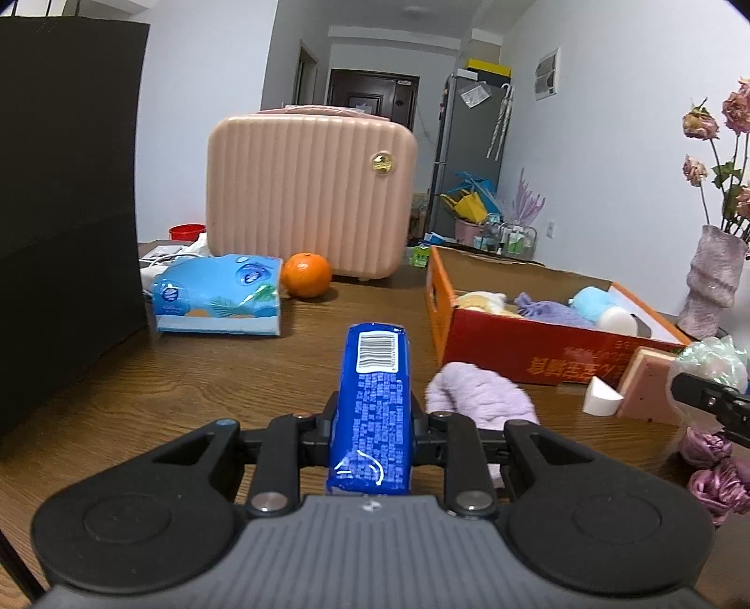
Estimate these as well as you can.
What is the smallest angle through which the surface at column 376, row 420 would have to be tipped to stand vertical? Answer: ~74°
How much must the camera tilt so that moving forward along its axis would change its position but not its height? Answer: ~24°
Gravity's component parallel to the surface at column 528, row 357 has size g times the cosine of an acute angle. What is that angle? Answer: ~4°
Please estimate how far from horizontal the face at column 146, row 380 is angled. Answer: ~0°
